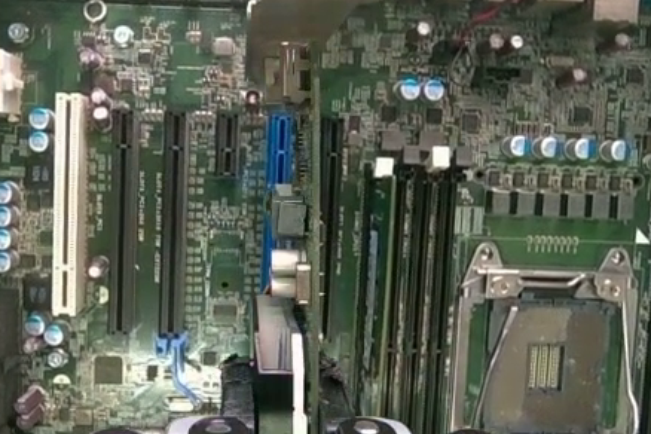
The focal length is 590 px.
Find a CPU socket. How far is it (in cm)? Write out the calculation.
Position in the image: (546, 354)
Endpoints: (453, 338), (629, 346)
Apparent size = √((629 - 453)² + (346 - 338)²) = 176 px
Actual size ≈ 7.5 cm
Depth = focal length · actual size / apparent size = 590 · 7.5 / 176 = 25.1 cm
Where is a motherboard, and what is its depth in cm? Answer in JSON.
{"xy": [219, 265], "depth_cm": 24.0}
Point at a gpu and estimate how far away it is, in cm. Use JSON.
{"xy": [278, 391], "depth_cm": 12.8}
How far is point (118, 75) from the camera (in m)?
0.234
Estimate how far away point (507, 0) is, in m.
0.223
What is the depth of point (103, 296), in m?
0.239
